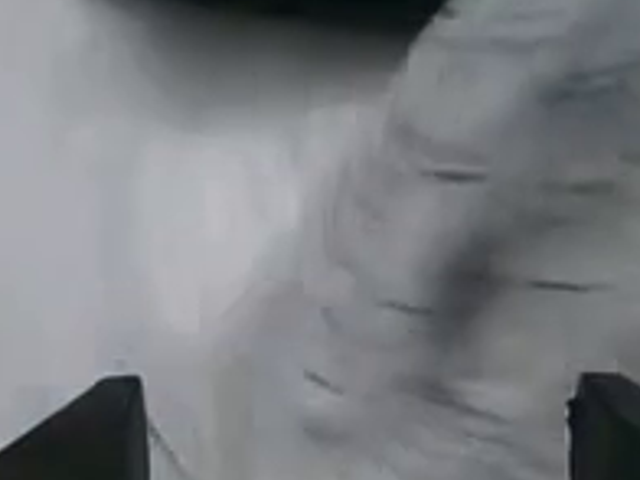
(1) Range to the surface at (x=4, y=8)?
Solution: 53.4 centimetres
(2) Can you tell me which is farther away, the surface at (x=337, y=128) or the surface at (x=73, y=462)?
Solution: The surface at (x=337, y=128)
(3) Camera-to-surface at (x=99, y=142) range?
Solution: 51.1 centimetres
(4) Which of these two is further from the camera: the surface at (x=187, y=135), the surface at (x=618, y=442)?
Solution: The surface at (x=187, y=135)
